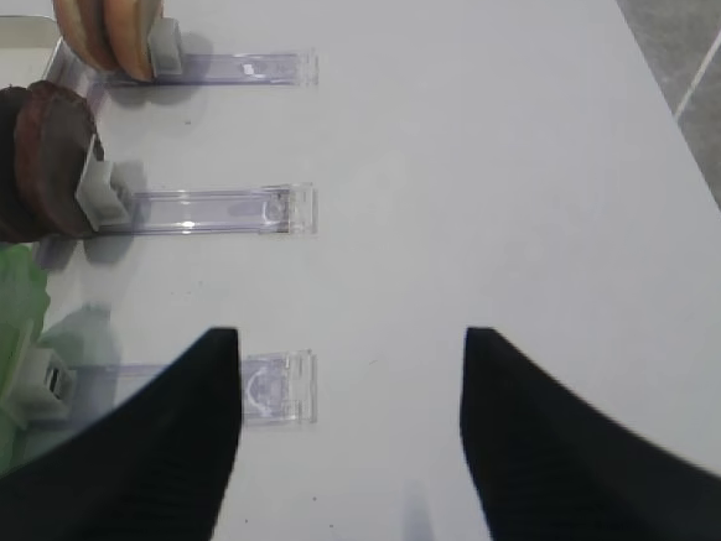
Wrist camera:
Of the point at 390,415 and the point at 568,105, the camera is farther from the point at 568,105.
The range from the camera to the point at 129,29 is 36.8 centimeters.
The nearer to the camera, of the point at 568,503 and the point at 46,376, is the point at 568,503.
